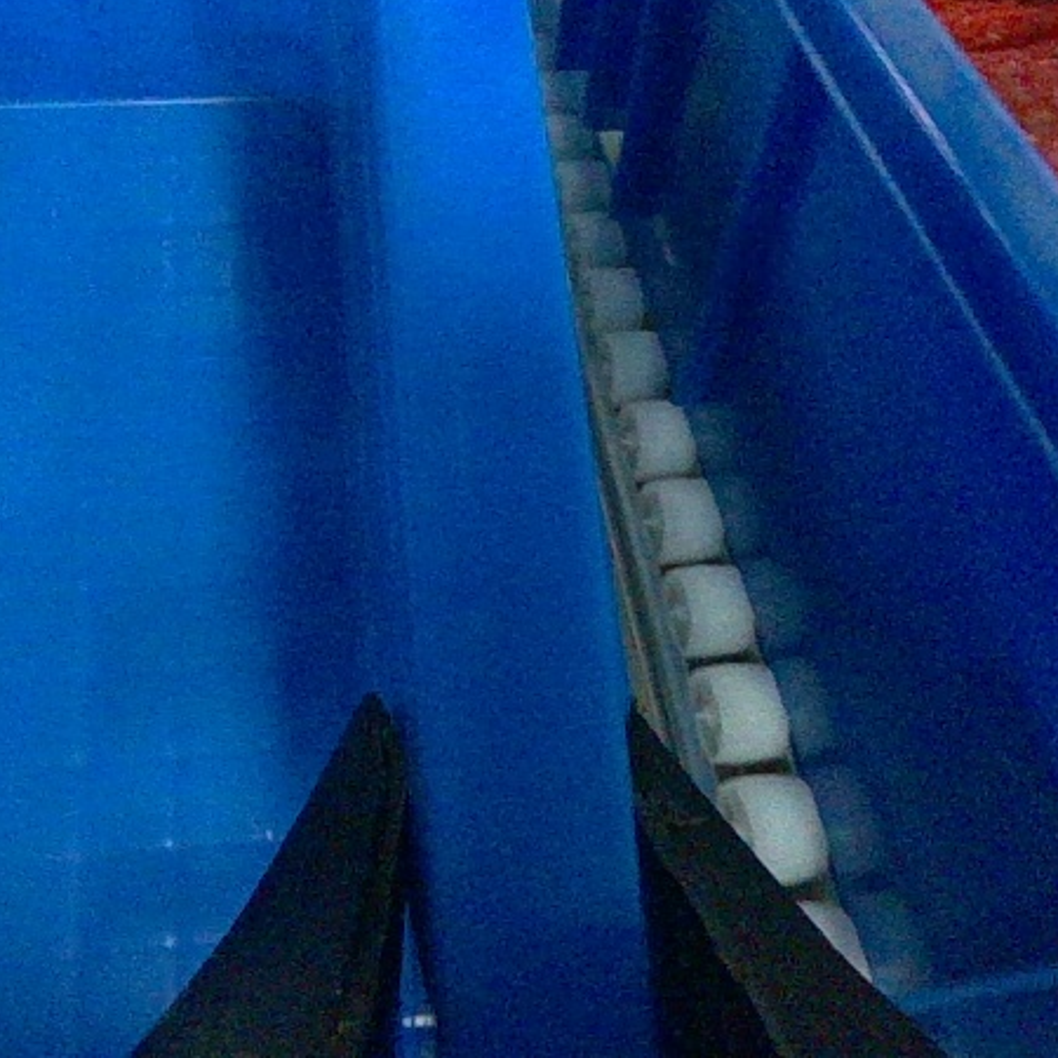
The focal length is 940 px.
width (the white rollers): 3 cm
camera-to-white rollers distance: 30 cm
